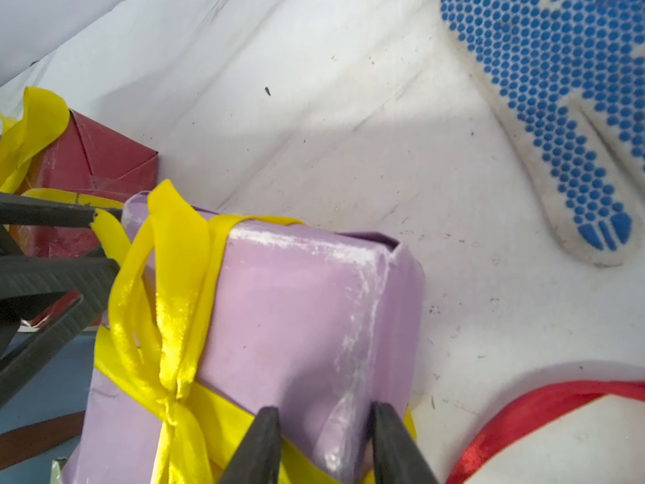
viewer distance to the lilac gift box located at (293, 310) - 3.9 in
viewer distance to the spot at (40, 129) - 7.7 in
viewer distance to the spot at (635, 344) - 4.5 in
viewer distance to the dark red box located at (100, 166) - 8.7 in
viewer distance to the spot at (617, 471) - 4.5 in
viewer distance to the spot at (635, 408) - 4.5 in
